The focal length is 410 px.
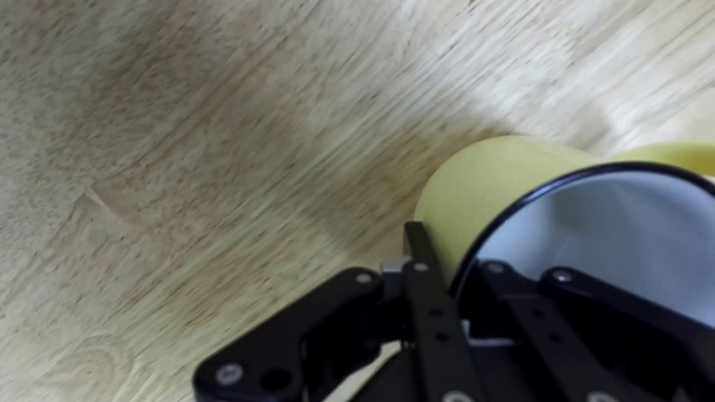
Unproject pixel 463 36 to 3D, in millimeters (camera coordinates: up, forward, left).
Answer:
(73, 178, -45)

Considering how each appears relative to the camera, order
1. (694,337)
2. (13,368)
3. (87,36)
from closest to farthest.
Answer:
1. (694,337)
2. (87,36)
3. (13,368)

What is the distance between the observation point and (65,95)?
178mm

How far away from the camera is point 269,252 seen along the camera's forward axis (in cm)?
20.6

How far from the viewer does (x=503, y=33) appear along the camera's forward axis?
0.179m

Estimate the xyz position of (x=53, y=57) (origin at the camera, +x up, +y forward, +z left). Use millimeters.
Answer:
(62, 173, 129)

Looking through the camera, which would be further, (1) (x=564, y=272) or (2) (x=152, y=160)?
(2) (x=152, y=160)

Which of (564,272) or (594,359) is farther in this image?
(564,272)

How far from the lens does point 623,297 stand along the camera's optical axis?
0.111m

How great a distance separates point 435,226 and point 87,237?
0.545 ft

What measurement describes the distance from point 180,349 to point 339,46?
17.7cm

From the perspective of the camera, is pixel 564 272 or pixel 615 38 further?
pixel 615 38

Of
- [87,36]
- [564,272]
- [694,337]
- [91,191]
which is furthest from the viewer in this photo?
[91,191]

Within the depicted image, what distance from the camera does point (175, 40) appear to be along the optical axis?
0.173 meters

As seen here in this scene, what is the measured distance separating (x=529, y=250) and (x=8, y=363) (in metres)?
0.278

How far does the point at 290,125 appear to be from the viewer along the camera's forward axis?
18.7cm

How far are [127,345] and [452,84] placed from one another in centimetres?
21.3

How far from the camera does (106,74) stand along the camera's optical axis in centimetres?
17.6

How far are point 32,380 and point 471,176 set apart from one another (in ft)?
0.832

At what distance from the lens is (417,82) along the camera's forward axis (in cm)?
18.3

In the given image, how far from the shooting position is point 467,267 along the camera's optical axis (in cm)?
12.6

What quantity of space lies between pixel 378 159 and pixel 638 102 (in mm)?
124

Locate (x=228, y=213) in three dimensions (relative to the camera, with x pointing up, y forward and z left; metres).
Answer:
(-0.005, 0.198, 0.064)
